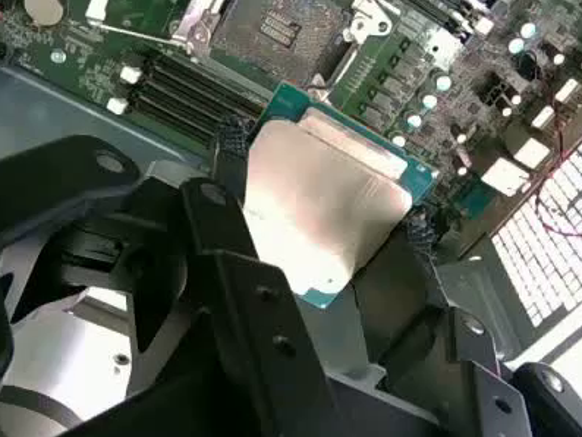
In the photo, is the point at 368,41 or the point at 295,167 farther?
the point at 368,41

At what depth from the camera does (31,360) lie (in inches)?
14.75

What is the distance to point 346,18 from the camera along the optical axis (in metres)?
0.31

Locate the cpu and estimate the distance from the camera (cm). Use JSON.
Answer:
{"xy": [326, 208], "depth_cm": 14.9}

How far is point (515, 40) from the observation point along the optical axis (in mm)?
312

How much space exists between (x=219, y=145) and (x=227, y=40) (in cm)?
19.2

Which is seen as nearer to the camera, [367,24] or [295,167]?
[295,167]

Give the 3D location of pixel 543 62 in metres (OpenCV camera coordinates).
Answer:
(0.137, -0.084, 0.322)

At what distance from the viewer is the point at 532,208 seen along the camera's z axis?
0.32 meters

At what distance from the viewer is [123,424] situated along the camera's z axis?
64 millimetres

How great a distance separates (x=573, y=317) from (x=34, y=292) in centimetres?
22.7

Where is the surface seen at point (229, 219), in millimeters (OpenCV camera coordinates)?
(-11, 0, 105)

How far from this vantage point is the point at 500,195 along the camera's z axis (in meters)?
0.35

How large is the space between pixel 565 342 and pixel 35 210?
0.801 ft

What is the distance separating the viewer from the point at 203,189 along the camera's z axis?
0.11 meters

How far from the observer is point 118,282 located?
0.11 metres

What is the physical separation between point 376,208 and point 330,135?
0.072ft

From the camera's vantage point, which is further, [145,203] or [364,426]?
[145,203]
